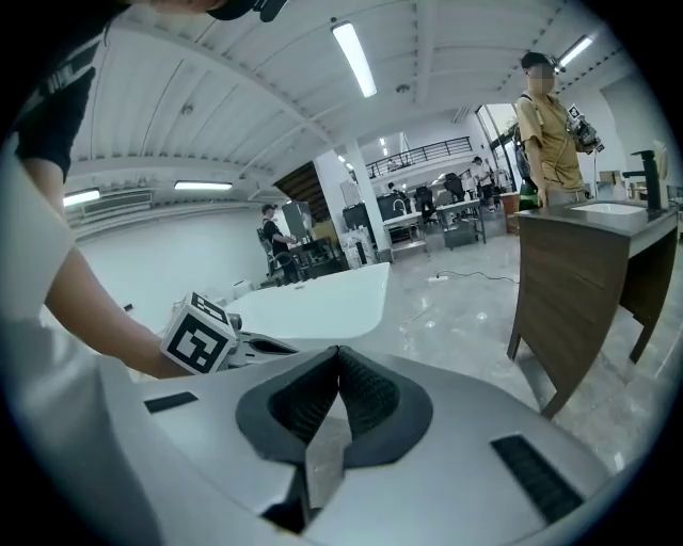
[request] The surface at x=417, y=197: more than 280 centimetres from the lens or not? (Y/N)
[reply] Y.
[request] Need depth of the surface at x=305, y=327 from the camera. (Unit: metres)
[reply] 0.590 metres.
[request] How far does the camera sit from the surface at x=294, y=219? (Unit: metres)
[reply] 3.815 metres.
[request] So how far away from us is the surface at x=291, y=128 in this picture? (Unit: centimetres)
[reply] 217.2 centimetres.
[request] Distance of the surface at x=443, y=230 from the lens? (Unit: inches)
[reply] 106.3 inches.
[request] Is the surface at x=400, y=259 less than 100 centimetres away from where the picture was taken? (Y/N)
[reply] N.
